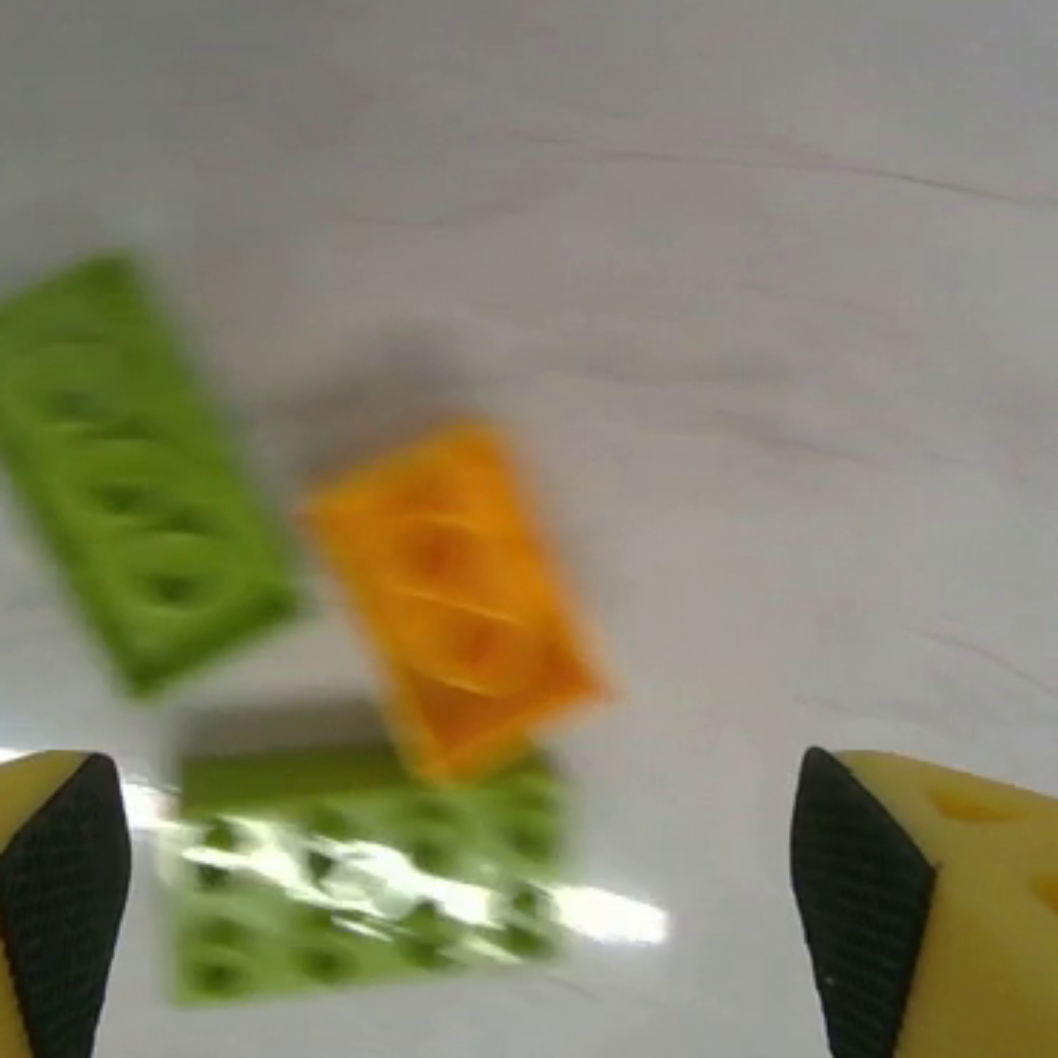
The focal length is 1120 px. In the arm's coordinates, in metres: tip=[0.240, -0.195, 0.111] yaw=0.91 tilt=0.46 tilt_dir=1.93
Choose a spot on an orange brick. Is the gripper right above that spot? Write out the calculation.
Orange brick: pixel (454, 594)
Where the gripper would land: (318, 581)
Error right in the image ~ 0.019 m
Error up in the image ~ 0.000 m
Image right, in the arm's axes = (cos(yaw), sin(yaw)) = (cos(0.91), sin(0.91)) = (0.614, 0.790)
Image up, in the arm's axes = (-sin(yaw), cos(yaw)) = (-0.790, 0.614)
Move = error right * image right + error up * image up = 0.019 * (0.614, 0.790) + 0.000 * (-0.790, 0.614) = (0.012, 0.015) m
New position = tip + move = (0.240, -0.195) + (0.012, 0.015) = (0.252, -0.180) m
Distance to move = sqrt(0.012**2 + 0.015**2) = 0.019 m
Lined up (within 0.02 m)? 0.019 < 0.02, so yes
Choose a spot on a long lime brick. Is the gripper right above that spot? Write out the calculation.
Long lime brick: pixel (121, 466)
Where the gripper would land: (318, 581)
Error right in the image ~ -0.029 m
Error up in the image ~ 0.019 m
Image right, in the arm's axes = (cos(yaw), sin(yaw)) = (cos(0.91), sin(0.91)) = (0.614, 0.790)
Image up, in the arm's axes = (-sin(yaw), cos(yaw)) = (-0.790, 0.614)
Move = error right * image right + error up * image up = -0.029 * (0.614, 0.790) + 0.019 * (-0.790, 0.614) = (-0.033, -0.011) m
New position = tip + move = (0.240, -0.195) + (-0.033, -0.011) = (0.207, -0.206) m
Distance to move = sqrt((-0.033)**2 + (-0.011)**2) = 0.035 m
Lined up (within 0.02 m)? 0.035 >= 0.02, so no
